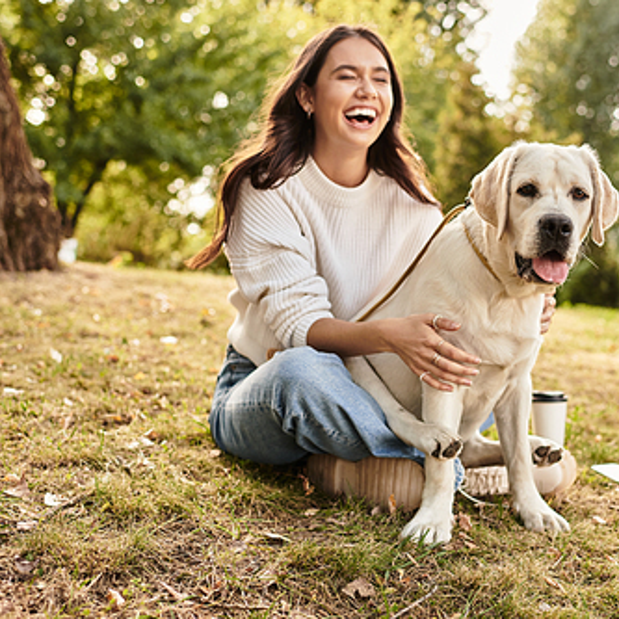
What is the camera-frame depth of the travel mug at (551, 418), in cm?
330.7
